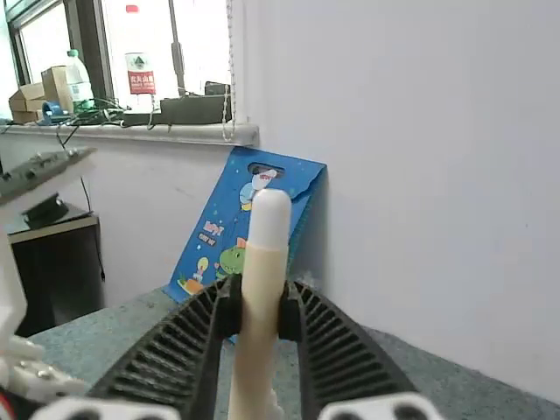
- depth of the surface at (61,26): 1579 millimetres
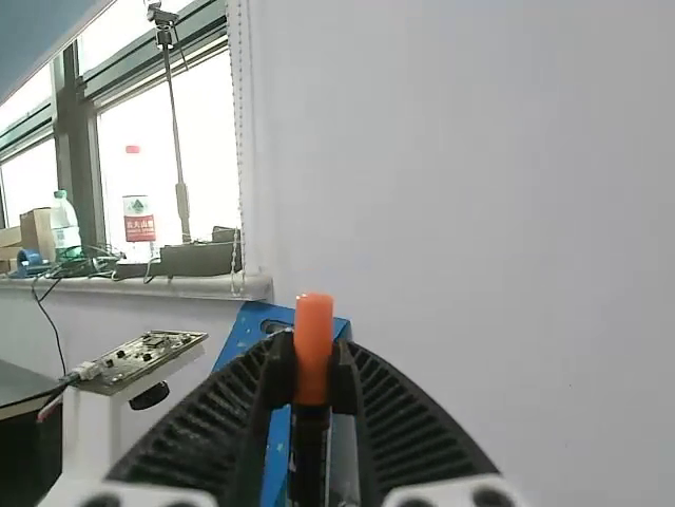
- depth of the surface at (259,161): 658 millimetres
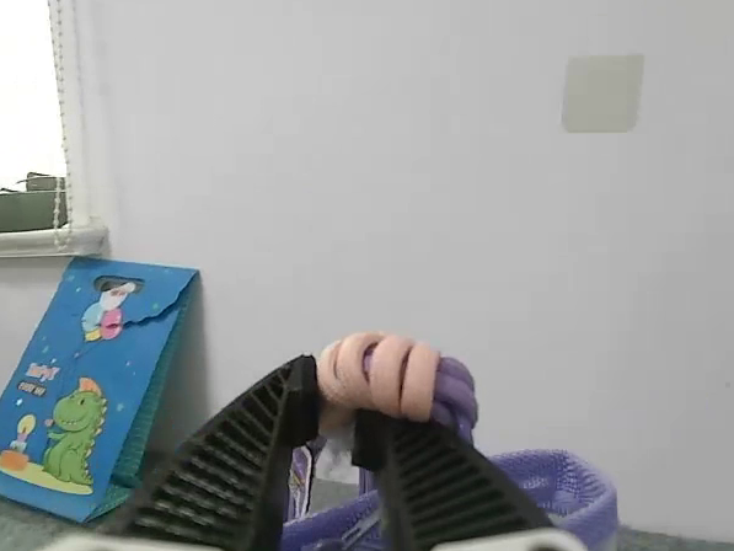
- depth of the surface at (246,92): 572 millimetres
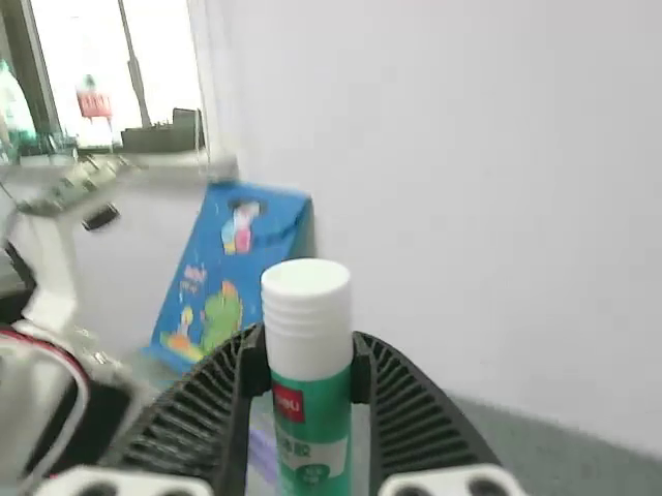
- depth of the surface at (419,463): 80 millimetres
